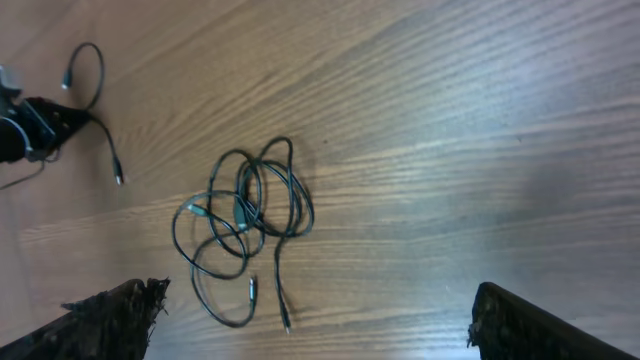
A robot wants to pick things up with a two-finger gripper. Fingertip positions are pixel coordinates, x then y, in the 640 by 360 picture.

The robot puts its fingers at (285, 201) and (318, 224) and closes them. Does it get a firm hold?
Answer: Yes

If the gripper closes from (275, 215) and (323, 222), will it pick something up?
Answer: Yes

